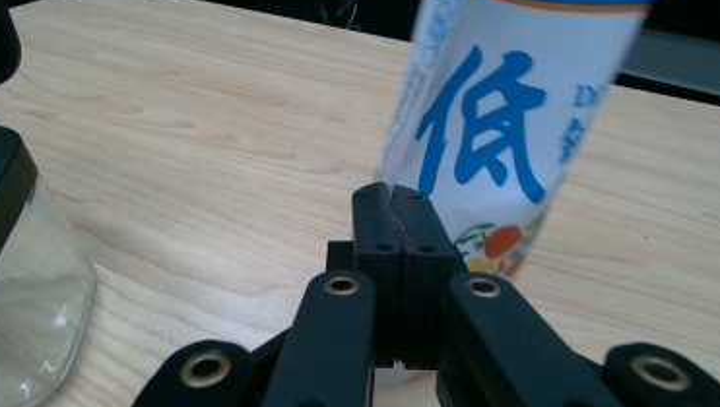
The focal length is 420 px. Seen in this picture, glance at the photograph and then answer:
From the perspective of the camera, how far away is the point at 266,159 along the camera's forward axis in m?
0.28

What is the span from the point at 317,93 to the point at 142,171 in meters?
0.15

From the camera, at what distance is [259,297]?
0.20 m

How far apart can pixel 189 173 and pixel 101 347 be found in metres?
0.12

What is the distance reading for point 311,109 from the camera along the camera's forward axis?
33.1cm

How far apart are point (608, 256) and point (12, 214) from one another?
0.871 ft

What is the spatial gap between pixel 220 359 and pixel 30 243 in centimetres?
21.4

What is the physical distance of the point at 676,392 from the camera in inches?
2.08

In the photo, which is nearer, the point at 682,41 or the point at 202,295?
the point at 202,295

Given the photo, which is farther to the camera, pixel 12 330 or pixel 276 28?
pixel 276 28

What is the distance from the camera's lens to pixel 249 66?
0.38 metres

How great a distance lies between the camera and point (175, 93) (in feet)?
1.12

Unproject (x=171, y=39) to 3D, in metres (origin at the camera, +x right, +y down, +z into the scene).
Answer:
(-0.191, -0.166, 0.423)

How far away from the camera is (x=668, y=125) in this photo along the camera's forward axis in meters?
0.34

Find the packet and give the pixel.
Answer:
[515, 119]

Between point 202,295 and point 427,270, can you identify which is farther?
point 202,295

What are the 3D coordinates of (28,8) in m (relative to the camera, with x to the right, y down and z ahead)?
(-0.378, -0.222, 0.471)

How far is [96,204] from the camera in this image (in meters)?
0.24
